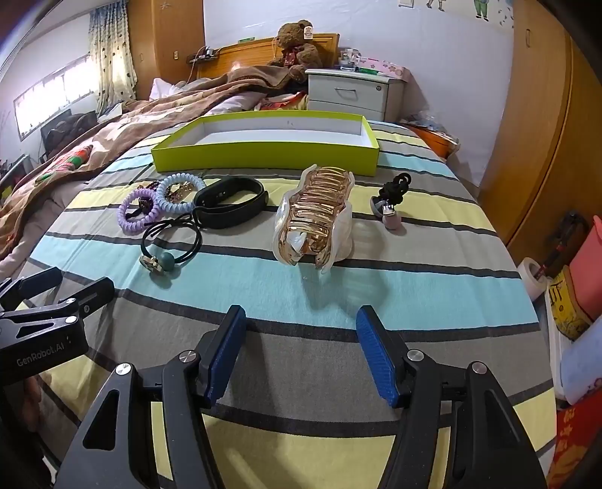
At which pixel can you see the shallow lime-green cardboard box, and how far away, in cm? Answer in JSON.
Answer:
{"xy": [263, 158], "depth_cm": 23.6}

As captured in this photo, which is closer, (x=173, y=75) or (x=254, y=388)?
(x=254, y=388)

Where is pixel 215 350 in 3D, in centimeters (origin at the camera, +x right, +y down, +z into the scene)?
(-3.2, 3.7, 7.8)

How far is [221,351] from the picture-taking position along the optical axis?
0.079m

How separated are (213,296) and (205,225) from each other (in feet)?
0.217

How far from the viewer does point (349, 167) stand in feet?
0.755

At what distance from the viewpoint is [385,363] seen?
0.073 metres

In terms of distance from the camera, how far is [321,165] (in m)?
0.235

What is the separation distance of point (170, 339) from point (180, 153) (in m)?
0.217

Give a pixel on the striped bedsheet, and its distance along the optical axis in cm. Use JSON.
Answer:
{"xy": [301, 286], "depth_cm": 14.0}

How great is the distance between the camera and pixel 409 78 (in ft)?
3.087

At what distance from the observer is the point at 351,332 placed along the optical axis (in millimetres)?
119

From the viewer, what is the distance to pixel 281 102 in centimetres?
94.4

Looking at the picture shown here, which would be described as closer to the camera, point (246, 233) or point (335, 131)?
point (246, 233)

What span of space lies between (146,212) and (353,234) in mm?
195

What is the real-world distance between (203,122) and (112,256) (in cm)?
29.4

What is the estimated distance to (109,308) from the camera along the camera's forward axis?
12.1cm

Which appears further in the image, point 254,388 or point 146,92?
point 146,92

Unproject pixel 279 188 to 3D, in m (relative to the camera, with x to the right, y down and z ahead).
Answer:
(-0.018, -0.061, 0.214)
